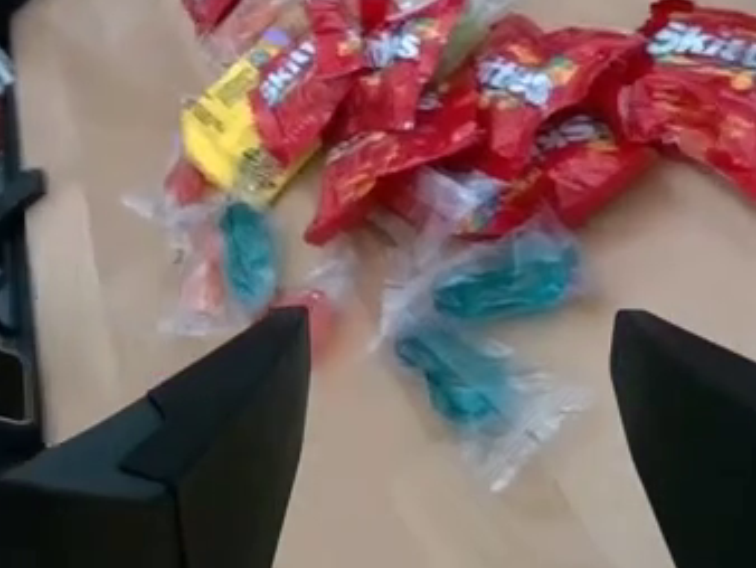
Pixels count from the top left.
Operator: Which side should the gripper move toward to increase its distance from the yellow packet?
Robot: Right.
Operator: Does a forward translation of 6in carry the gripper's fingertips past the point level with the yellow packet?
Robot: No.
